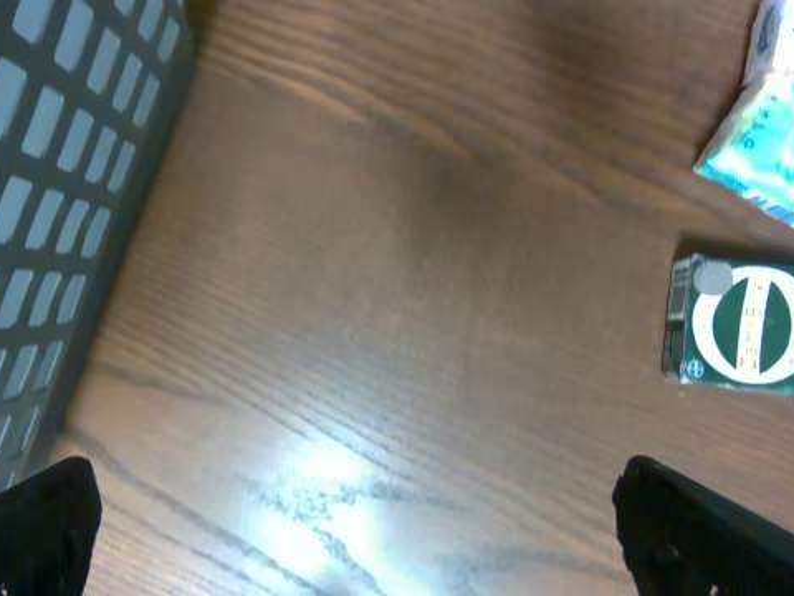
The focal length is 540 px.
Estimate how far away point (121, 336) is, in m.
0.322
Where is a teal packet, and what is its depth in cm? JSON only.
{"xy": [789, 154], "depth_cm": 25.5}
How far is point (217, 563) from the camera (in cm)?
30.8
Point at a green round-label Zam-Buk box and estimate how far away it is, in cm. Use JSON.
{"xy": [746, 307], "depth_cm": 25.7}
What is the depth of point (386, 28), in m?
0.311
